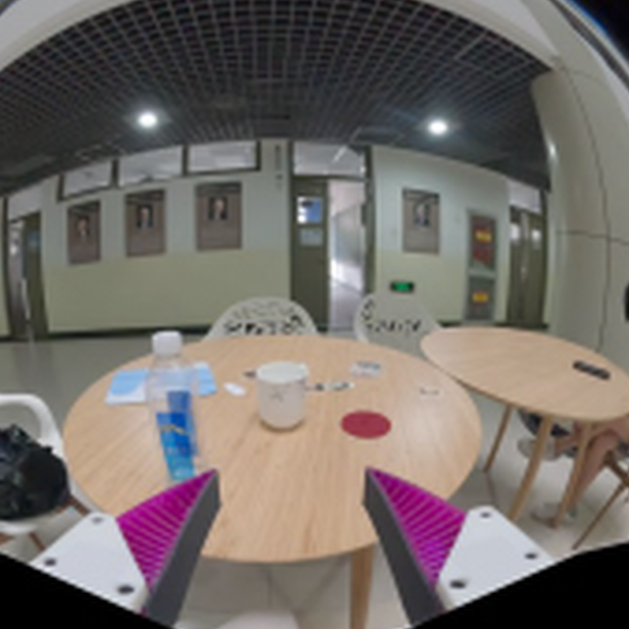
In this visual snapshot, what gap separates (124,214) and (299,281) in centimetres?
258.7

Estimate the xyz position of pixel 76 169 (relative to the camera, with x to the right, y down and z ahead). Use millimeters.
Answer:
(-3227, -2179, 3266)

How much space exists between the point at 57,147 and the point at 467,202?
5.445m

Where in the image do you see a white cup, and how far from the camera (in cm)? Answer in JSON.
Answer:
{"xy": [281, 396], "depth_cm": 50.7}

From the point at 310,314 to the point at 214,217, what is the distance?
6.013 feet

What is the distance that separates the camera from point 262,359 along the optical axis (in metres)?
0.910

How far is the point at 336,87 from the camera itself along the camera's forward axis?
230.2 centimetres

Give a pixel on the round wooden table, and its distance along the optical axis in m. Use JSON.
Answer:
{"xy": [247, 489], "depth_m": 0.377}

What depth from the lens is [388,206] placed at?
422.9cm

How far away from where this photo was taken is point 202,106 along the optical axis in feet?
8.105

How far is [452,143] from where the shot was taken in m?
3.446

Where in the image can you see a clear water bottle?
(176, 411)

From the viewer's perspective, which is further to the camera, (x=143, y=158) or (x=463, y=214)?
(x=463, y=214)

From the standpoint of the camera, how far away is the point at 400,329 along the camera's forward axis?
2.083 metres

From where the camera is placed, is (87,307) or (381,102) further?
(87,307)

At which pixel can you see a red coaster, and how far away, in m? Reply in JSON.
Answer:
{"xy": [366, 422], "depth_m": 0.564}

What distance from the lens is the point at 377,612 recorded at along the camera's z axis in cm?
70.6

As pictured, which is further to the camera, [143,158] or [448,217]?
[448,217]

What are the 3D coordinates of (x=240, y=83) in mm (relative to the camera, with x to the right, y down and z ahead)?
(-563, -1960, 2146)

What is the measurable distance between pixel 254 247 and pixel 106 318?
2.344 meters

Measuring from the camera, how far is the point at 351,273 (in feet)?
14.684
